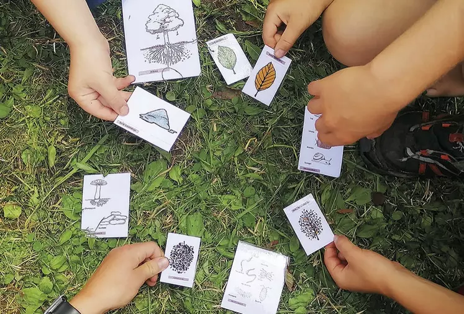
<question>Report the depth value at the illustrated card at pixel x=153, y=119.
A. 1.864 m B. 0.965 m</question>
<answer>B</answer>
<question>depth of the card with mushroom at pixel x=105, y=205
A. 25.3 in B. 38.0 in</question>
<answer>B</answer>
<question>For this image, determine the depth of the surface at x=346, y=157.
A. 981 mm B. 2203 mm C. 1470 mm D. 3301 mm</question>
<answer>A</answer>
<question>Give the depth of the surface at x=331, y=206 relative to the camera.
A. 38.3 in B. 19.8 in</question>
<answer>A</answer>
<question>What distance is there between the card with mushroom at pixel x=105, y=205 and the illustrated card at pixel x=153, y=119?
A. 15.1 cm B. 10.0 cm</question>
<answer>A</answer>
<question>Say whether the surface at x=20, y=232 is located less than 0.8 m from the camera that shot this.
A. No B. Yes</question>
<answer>A</answer>
